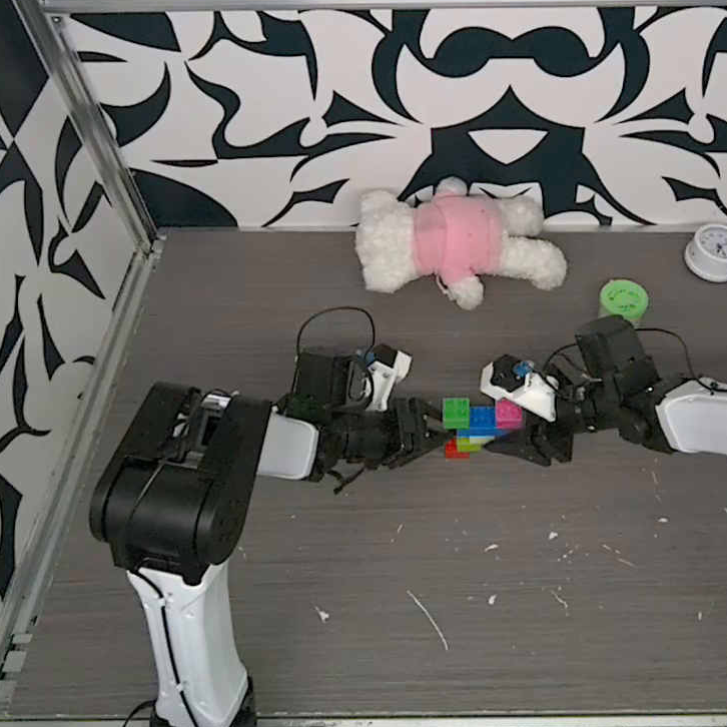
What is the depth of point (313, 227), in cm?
126.8
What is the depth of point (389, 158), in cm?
116.4
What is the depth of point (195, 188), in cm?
121.3
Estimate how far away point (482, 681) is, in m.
0.816
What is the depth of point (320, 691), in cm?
81.3
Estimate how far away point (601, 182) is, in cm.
121.8
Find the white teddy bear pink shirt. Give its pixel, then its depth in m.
(457, 235), 1.095 m
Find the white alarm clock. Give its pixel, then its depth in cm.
(718, 251), 116.0 cm
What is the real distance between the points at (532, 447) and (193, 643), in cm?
40.3
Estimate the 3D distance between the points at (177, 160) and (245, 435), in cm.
77.9
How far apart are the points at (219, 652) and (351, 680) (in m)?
0.240
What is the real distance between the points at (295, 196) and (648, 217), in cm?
58.1
